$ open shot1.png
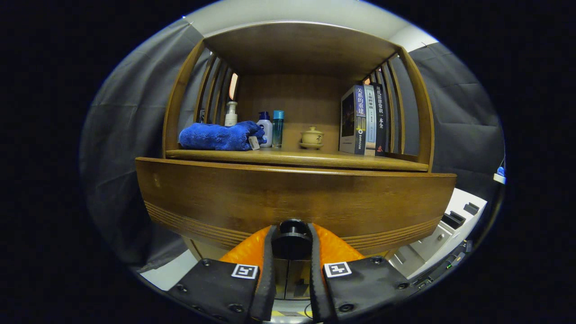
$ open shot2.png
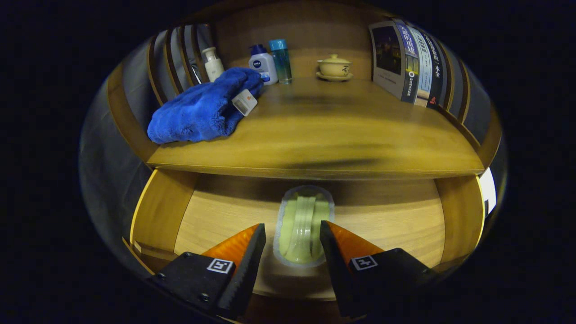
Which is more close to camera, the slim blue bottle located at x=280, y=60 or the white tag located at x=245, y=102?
Going with the white tag.
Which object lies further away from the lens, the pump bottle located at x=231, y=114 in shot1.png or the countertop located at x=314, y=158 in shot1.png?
Probably the pump bottle.
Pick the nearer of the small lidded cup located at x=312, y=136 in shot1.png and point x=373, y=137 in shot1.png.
That's point x=373, y=137 in shot1.png.
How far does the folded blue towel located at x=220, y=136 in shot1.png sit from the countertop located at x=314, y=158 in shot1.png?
About 191 mm apart.
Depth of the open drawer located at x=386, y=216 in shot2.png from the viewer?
About 195 mm from the camera.
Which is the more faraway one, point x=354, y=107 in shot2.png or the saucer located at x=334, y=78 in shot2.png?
The saucer located at x=334, y=78 in shot2.png, I'd say.
